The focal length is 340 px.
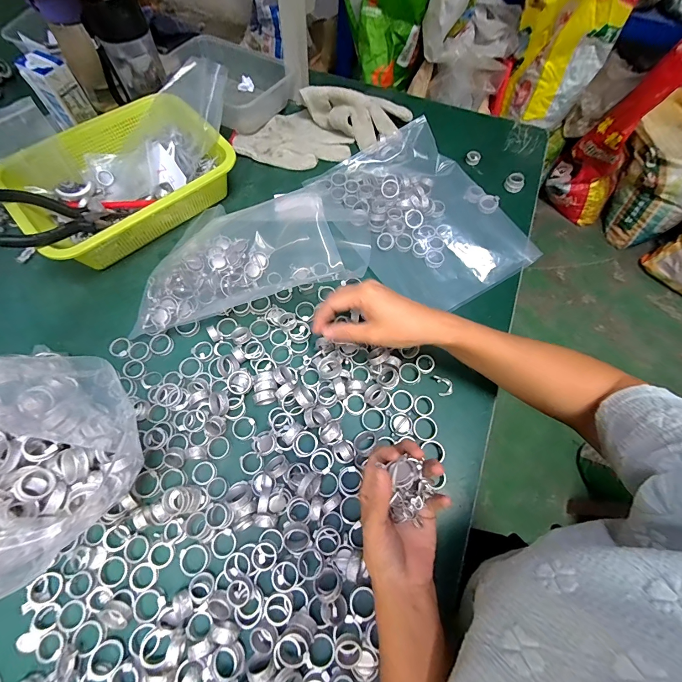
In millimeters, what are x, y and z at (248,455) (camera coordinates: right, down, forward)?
(-102, 126, 376)

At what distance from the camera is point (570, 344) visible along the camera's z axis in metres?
1.324

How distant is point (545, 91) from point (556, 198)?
0.470 m

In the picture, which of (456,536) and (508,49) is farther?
(508,49)

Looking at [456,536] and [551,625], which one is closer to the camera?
[551,625]

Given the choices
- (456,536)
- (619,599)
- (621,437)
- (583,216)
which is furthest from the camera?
(583,216)

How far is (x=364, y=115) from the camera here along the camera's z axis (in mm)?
567

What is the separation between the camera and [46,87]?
46.9 cm

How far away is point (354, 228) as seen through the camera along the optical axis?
49.9 cm

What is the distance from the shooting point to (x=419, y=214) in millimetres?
501

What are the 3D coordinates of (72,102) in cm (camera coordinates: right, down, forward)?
(-38.8, -34.4, 49.3)

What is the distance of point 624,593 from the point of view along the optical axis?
19.2cm

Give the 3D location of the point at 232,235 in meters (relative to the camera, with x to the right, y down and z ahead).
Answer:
(-0.152, -0.149, 0.480)

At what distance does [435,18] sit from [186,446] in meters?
1.488

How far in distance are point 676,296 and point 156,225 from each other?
6.093ft

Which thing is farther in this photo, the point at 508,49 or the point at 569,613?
the point at 508,49

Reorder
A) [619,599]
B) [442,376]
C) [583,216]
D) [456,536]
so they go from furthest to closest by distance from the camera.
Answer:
[583,216], [442,376], [456,536], [619,599]

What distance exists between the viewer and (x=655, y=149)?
1282 millimetres

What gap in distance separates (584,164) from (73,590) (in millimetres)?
1852

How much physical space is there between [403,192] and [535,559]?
47.9 centimetres

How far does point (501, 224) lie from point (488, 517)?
894 mm

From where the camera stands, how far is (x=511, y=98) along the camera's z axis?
1.277 m

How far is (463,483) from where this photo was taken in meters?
0.380
